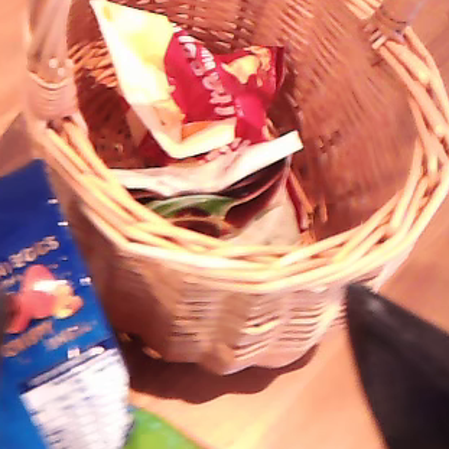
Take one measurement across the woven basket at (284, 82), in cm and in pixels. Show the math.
True size: about 17.7 cm
Opposite edges: (28, 52), (448, 102)
Apparent size = sqrt((448 - 28)^2 + (102 - 52)^2) = 423 px
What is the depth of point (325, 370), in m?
0.333
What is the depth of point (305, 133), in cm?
39.2
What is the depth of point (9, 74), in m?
0.424
